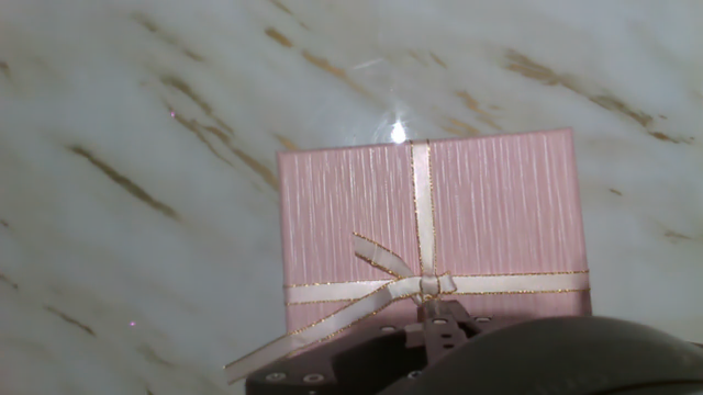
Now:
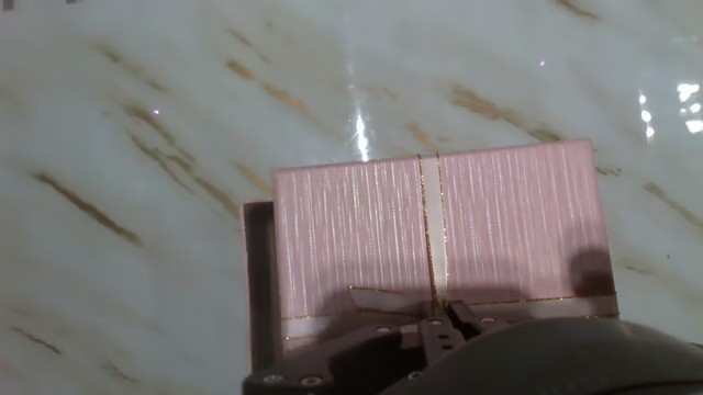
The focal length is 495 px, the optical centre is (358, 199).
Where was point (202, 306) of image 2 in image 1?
[238, 284]
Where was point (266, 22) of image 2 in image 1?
out of view
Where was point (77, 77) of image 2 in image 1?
[113, 47]
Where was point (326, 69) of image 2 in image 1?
[369, 35]
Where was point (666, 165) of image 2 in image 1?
out of view
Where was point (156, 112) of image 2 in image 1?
[193, 82]
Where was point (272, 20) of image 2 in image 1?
out of view
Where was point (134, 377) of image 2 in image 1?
[167, 359]
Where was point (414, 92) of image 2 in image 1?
[463, 57]
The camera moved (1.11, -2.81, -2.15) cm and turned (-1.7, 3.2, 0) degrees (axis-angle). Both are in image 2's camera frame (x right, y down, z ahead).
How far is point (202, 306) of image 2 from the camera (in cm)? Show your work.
In image 1: (238, 284)
Lens distortion: small
Corrected for the turn = (238, 284) rotated by (1.7, -3.2, 0) degrees = (209, 270)
Disparity in y = 270 - 306 = -36 px
Pixels from centre = 270 - 199 = 71 px
Depth = (focal length * move down - pixels from centre * move ahead) / disparity = (495 * (-2.81) - 71 * (-2.15)) / (-36) = (-1390.95 - (-152.65)) / (-36) = -1238.3 / (-36) = 34.4 cm
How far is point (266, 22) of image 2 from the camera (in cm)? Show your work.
In image 1: out of view, so can't triangulate
Depth by eye ~ 35.1 cm
